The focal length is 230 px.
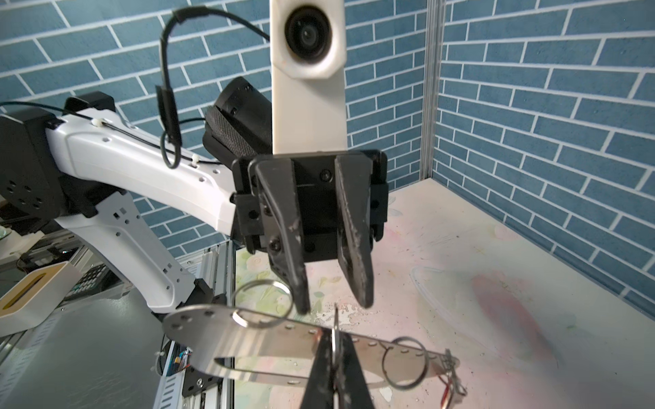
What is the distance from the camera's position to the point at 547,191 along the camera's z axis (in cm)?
51.1

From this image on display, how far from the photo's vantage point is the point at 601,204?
0.429 metres

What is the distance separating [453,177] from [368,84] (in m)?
0.396

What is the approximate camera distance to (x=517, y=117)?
52.3 cm

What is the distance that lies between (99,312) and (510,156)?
3.690 ft

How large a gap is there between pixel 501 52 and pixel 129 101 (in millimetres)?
826

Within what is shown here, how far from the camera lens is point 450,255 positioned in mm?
562

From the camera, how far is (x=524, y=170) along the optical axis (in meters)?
0.544

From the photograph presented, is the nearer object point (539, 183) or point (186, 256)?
point (539, 183)

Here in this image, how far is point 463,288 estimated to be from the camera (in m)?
0.492

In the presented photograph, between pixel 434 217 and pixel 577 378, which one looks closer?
pixel 577 378

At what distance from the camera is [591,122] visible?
407 mm

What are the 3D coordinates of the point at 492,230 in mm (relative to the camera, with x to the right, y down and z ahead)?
(412, 38, 599)

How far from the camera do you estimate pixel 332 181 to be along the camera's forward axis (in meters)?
0.135

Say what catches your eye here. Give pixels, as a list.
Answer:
- keyring (290, 301)

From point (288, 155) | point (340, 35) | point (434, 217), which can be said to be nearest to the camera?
point (340, 35)

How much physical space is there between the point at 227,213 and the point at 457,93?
0.702 meters

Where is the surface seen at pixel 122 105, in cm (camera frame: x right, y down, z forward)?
(-46.2, -22.4, 50.5)
